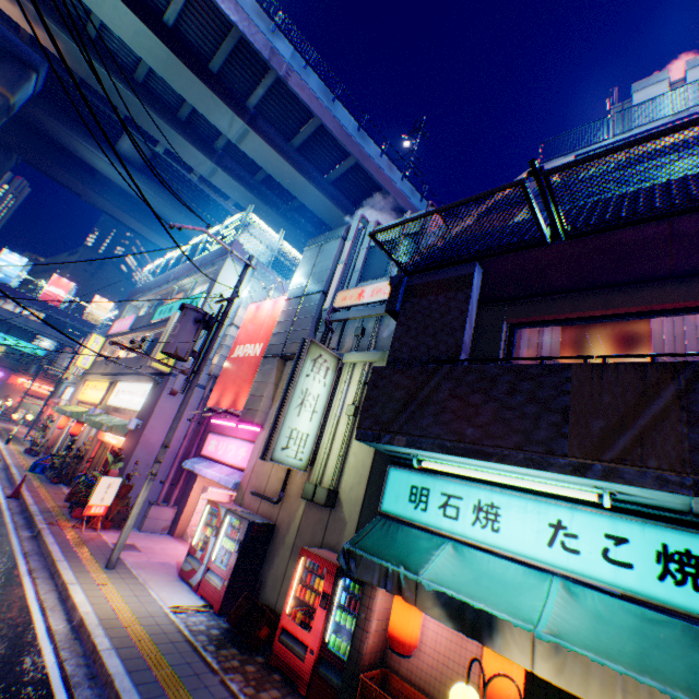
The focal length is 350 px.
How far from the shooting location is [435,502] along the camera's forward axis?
17.1 feet

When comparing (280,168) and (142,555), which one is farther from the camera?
(280,168)

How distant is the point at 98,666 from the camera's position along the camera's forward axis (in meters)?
5.57

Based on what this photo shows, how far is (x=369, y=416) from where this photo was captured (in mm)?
5406

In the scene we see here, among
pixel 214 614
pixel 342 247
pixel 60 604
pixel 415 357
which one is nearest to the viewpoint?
pixel 415 357

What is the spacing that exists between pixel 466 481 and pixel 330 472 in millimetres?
4887

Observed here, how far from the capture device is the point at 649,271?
485 centimetres

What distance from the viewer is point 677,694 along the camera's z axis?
8.84 feet

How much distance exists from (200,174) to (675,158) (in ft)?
107

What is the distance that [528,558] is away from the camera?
4.20 metres

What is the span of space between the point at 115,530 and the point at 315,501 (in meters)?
8.47

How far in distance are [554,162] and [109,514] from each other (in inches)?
830

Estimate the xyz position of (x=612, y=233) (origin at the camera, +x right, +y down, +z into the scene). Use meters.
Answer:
(3.34, -1.48, 4.45)

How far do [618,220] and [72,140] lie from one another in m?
41.5

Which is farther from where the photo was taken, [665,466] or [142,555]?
[142,555]

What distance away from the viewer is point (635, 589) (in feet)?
11.6

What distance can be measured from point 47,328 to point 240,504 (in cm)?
5646

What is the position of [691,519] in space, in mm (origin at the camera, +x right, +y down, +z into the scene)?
(3450, 1711, 3521)

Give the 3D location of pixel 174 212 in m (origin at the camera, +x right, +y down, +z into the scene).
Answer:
(-18.20, -14.23, 36.28)

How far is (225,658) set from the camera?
6.61 m

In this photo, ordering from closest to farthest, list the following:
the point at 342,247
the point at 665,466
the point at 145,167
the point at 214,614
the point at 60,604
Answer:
the point at 665,466
the point at 60,604
the point at 214,614
the point at 342,247
the point at 145,167

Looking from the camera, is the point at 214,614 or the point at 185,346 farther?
the point at 185,346

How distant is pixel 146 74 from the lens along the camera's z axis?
23.0 m
